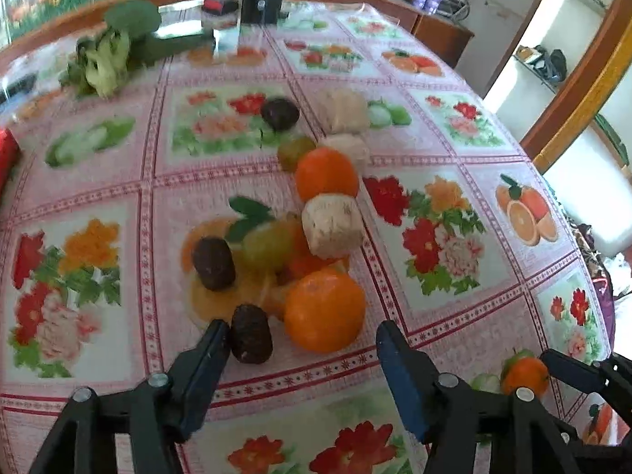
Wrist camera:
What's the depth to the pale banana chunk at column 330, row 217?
About 12.8 cm.
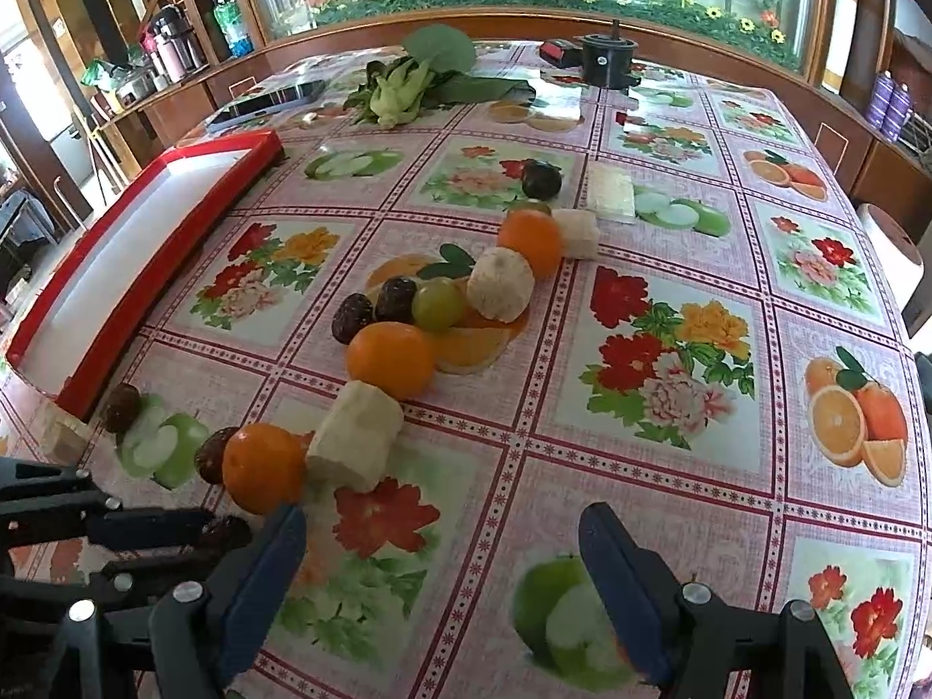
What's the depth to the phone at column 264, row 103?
About 40.7 cm.
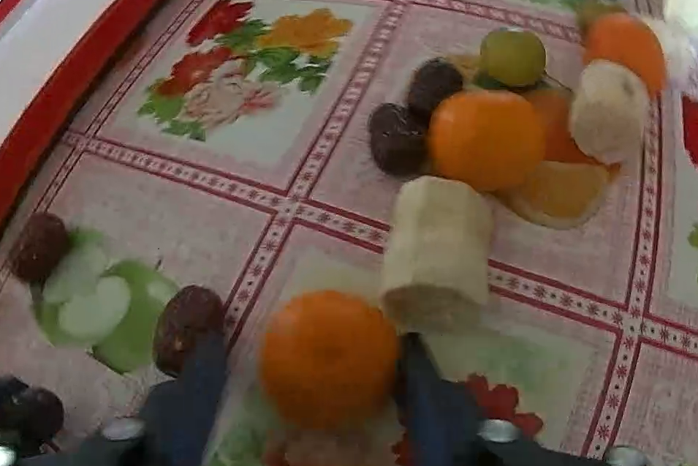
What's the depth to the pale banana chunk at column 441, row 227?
About 11.6 cm.
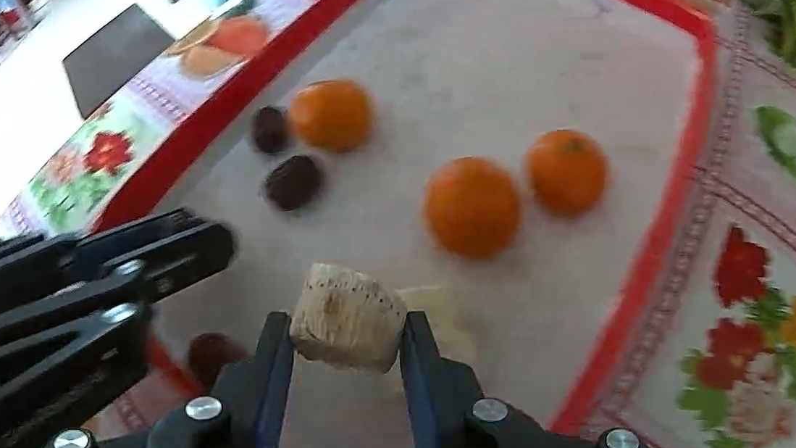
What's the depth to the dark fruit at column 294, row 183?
About 18.8 cm.
